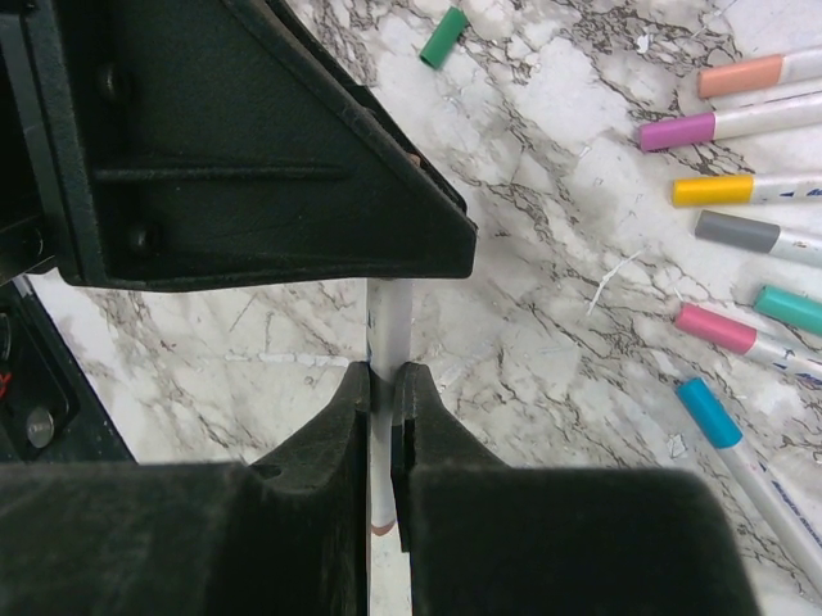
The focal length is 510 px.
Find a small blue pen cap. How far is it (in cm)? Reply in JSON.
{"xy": [707, 410], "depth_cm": 21.8}
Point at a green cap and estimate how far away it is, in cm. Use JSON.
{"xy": [434, 51], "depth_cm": 27.3}
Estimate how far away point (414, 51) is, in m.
0.286
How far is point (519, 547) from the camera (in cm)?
3.1
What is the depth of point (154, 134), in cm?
10.1
